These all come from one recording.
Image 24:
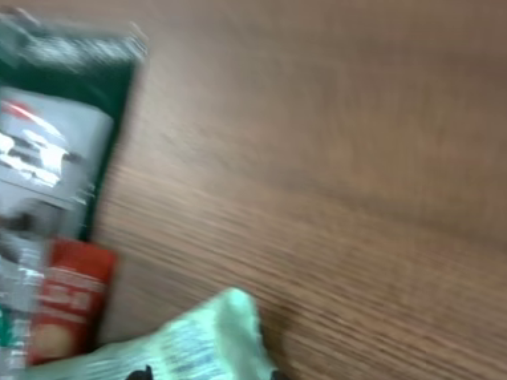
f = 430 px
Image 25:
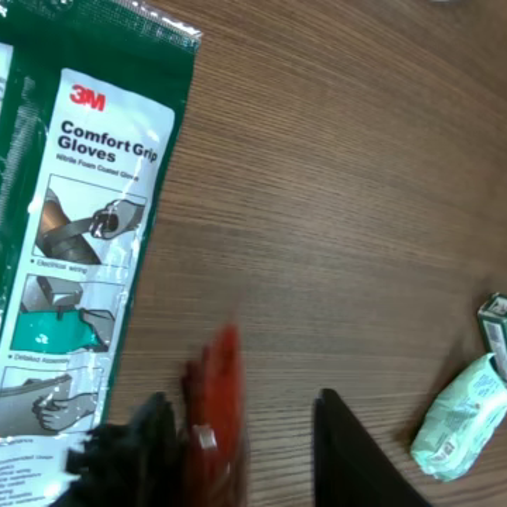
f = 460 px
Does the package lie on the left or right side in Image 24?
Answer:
left
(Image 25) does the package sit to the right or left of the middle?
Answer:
right
